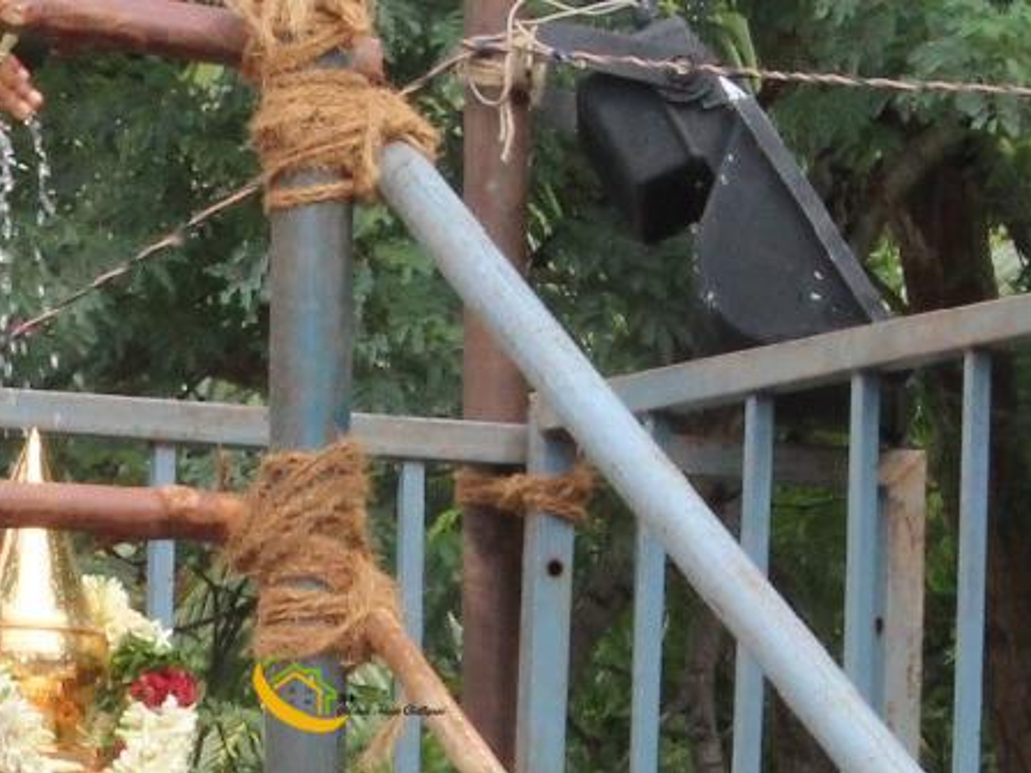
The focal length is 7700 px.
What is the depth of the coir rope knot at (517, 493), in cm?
1062.9
